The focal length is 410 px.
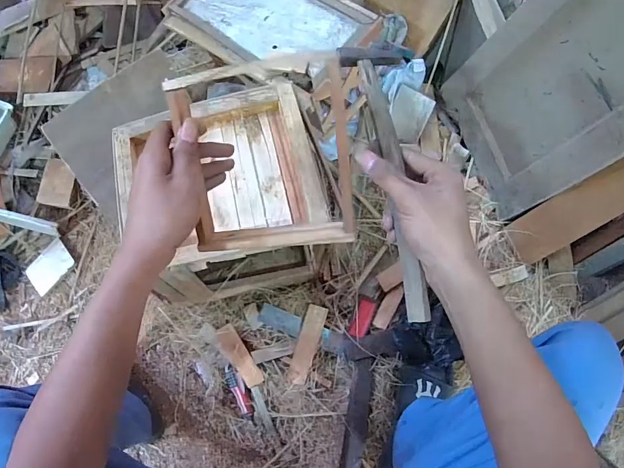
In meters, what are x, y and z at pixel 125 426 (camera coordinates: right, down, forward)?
(-0.294, 0.307, 0.560)

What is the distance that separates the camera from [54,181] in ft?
2.704

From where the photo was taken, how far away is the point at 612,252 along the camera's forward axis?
2.301ft

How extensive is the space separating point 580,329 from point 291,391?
52.5cm

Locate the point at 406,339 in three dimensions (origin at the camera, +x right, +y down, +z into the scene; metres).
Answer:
(0.162, 0.172, 0.664)

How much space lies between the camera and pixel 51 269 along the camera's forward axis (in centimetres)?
79.3

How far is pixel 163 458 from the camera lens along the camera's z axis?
69.5 centimetres

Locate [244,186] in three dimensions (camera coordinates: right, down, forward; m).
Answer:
(-0.096, -0.070, 0.595)

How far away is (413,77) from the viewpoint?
0.853 m

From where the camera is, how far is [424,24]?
2.934ft

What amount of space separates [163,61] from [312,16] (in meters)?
0.291

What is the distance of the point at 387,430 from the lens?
0.709 m

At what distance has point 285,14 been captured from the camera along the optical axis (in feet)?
2.257

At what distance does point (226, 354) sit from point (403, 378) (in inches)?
13.33

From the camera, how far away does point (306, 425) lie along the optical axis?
0.714 meters
